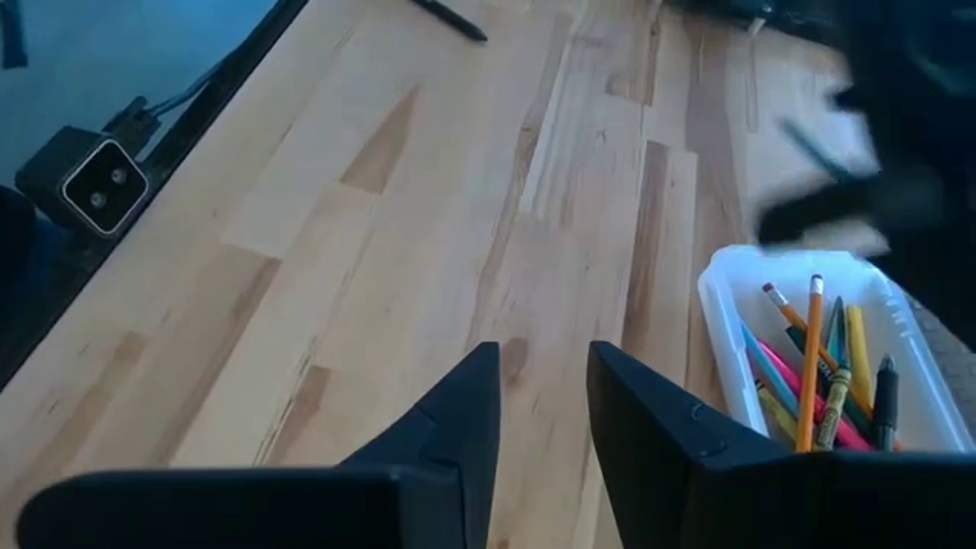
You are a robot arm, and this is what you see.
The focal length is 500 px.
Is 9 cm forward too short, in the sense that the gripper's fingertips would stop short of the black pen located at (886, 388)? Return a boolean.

True

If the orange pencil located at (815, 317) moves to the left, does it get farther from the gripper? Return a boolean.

False

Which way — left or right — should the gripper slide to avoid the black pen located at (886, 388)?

left

